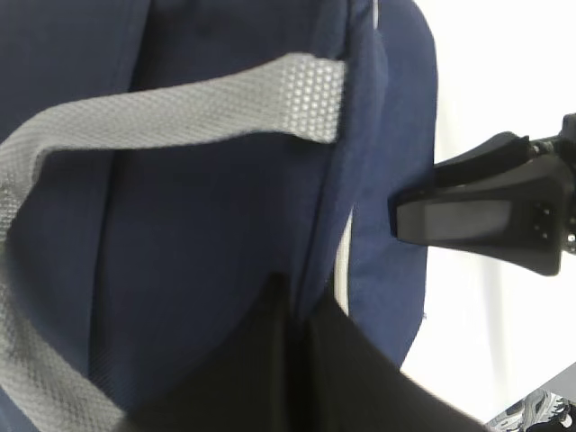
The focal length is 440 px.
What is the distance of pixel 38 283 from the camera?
0.14m

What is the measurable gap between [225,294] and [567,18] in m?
0.68

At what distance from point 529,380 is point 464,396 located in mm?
130

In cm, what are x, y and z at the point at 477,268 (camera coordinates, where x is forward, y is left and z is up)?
(49.0, -20.8, -7.4)

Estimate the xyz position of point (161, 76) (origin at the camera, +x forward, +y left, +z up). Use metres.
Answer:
(0.138, 0.039, 0.039)

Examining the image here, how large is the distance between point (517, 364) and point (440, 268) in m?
0.20

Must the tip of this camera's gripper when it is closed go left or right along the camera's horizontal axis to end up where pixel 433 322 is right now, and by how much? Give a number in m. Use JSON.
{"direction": "right", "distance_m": 0.146}

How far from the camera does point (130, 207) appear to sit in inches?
5.11

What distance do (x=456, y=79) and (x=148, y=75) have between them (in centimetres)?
43.3

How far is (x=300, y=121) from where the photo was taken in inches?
4.04

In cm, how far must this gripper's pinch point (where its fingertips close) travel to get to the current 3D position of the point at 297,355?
2.7

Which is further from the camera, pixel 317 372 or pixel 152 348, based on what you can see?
pixel 152 348

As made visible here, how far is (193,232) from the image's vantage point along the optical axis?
0.13m

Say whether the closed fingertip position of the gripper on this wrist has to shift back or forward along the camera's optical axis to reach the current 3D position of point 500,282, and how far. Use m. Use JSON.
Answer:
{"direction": "forward", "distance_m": 0.395}

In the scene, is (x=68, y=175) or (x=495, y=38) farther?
(x=495, y=38)

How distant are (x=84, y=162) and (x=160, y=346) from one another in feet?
0.19

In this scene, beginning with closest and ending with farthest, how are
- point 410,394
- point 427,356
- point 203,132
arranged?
point 410,394, point 203,132, point 427,356

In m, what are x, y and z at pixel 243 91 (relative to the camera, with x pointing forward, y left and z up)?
(0.107, 0.011, 0.026)

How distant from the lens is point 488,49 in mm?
521

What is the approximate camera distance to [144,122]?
0.375ft

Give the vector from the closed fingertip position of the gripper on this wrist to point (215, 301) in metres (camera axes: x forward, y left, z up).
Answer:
(0.008, 0.023, 0.003)

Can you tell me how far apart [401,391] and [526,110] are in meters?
0.58

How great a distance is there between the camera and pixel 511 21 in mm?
541

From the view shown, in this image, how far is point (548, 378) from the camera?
58.7cm

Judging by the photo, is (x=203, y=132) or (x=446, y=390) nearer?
(x=203, y=132)

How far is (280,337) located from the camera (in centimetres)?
8.4

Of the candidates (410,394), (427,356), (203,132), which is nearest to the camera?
(410,394)
